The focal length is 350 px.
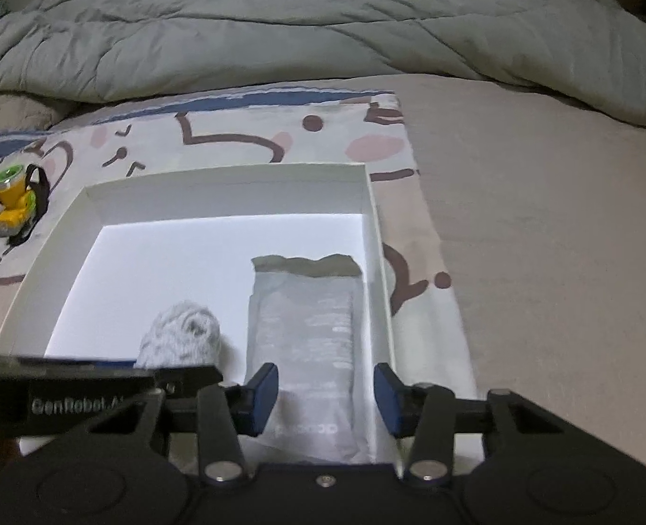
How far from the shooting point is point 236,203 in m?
0.299

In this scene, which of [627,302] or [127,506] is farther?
[627,302]

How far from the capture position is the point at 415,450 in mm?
60

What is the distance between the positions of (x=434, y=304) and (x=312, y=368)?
8.8 centimetres

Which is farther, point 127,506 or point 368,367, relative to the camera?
point 368,367

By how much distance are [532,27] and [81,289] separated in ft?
2.704

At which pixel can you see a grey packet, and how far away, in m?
(305, 334), 0.206 m

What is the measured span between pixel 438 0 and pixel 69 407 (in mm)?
724

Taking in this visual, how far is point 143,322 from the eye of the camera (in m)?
0.236

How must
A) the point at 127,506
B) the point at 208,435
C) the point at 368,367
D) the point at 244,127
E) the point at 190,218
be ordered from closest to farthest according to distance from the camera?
the point at 127,506, the point at 208,435, the point at 368,367, the point at 190,218, the point at 244,127

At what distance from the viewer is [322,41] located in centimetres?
51.7

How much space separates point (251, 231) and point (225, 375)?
12.9 cm

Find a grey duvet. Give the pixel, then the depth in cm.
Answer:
[321, 33], 51.5 cm

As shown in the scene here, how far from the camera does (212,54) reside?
1.696 ft

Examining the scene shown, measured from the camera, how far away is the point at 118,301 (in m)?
0.249

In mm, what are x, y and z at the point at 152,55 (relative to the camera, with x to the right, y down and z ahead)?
(-319, -393, 516)

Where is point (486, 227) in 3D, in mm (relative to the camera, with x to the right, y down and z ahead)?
(155, -34, 306)

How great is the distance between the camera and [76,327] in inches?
9.18

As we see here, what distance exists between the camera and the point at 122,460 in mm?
50

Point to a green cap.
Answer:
(9, 172)
